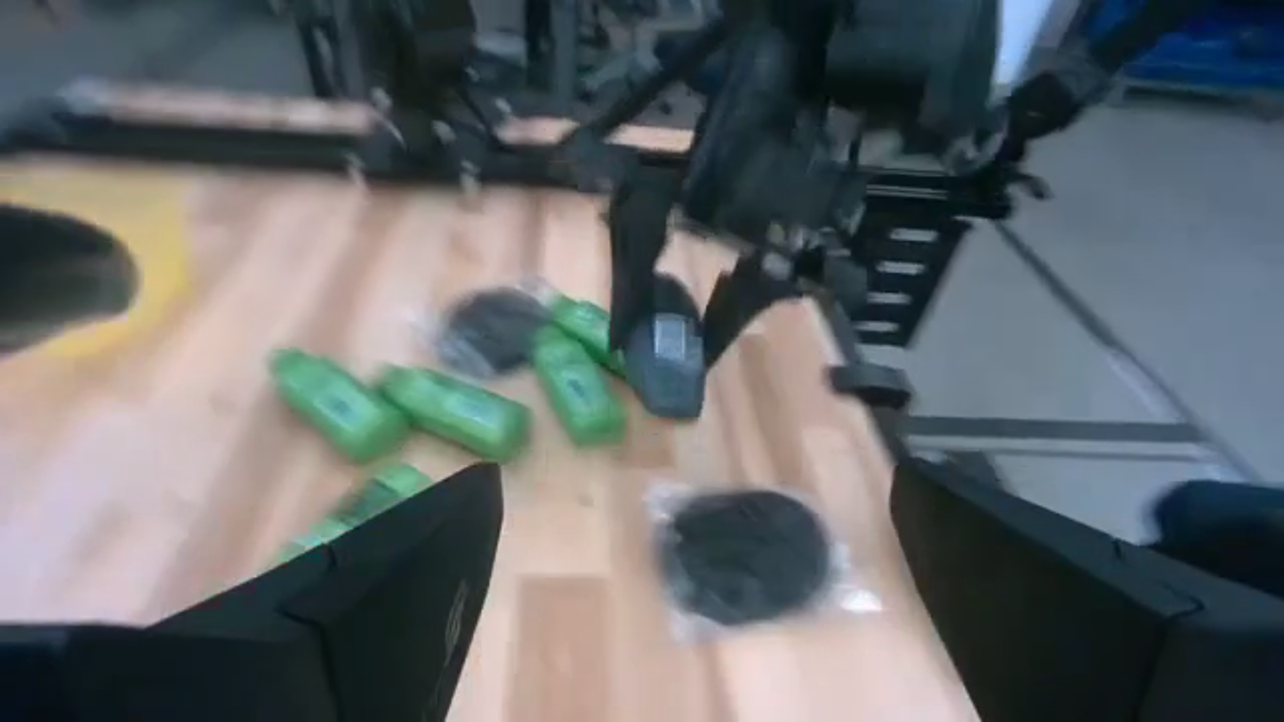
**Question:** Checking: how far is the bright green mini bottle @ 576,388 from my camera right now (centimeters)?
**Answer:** Around 41.3 centimeters

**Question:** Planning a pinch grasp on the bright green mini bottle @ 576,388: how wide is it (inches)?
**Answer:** Around 1.4 inches

